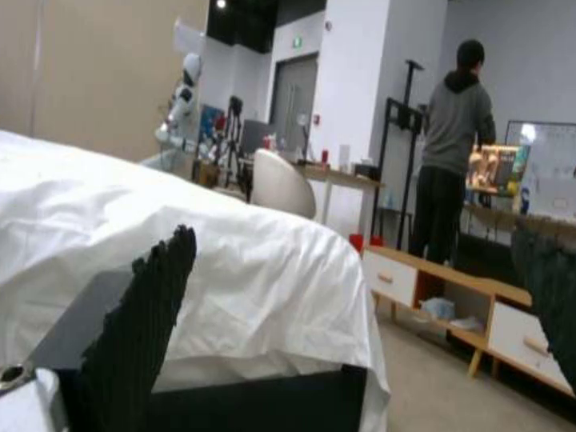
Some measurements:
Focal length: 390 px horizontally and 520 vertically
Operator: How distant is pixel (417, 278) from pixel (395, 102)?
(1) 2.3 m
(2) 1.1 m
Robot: (1) 2.3 m
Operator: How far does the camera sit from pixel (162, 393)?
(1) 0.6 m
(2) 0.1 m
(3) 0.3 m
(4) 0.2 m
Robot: (1) 0.6 m
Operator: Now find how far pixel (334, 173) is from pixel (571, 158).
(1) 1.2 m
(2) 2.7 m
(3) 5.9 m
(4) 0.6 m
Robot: (2) 2.7 m
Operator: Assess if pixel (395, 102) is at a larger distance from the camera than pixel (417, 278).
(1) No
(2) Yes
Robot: (2) Yes
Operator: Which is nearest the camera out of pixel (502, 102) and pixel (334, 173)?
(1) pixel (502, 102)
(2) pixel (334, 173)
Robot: (2) pixel (334, 173)
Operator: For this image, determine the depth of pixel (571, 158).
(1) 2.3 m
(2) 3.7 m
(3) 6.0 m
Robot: (2) 3.7 m
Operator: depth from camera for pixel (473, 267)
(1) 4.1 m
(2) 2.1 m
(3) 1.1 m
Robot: (2) 2.1 m
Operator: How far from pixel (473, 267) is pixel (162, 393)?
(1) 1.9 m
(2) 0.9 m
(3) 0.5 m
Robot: (1) 1.9 m
